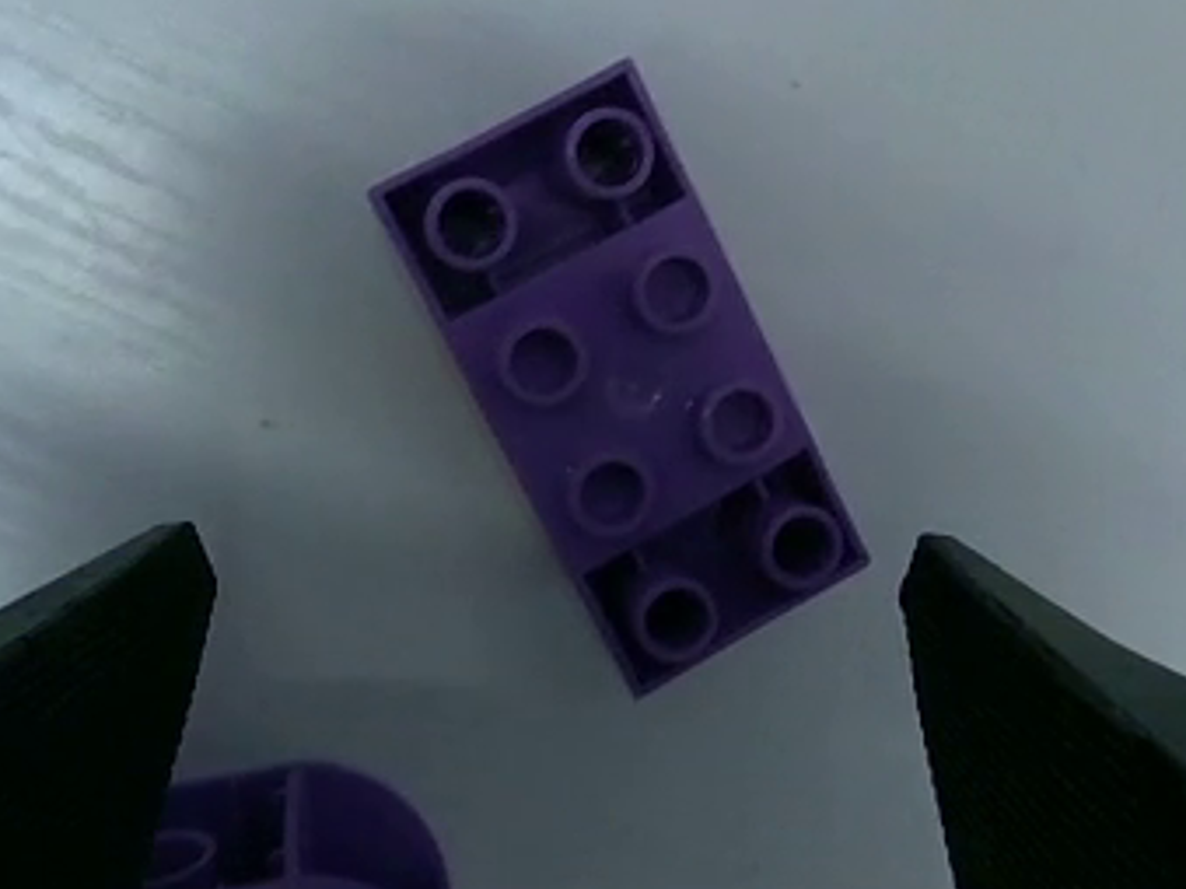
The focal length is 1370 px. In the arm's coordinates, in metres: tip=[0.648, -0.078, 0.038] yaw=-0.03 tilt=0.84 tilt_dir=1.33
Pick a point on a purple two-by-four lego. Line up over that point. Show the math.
Purple two-by-four lego: pixel (620, 372)
Spot straight below the gripper: (549, 552)
Offset right in the image ≈ 0.006 m
Offset up in the image ≈ 0.020 m
Image right, in the arm's axes = (cos(yaw), sin(yaw)) = (cos(-0.03), sin(-0.03)) = (1.000, -0.030)
Image up, in the arm's axes = (-sin(yaw), cos(yaw)) = (0.030, 1.000)
Move = offset right × image right + offset up × image up = 0.006 × (1.000, -0.030) + 0.020 × (0.030, 1.000) = (0.007, 0.020) m
New position = tip + move = (0.648, -0.078) + (0.007, 0.020) = (0.655, -0.058) m
Distance to move = √(0.007² + 0.020²) = 0.021 m
Lined up already (within 0.02 m)? 0.021 ≥ 0.02, so no
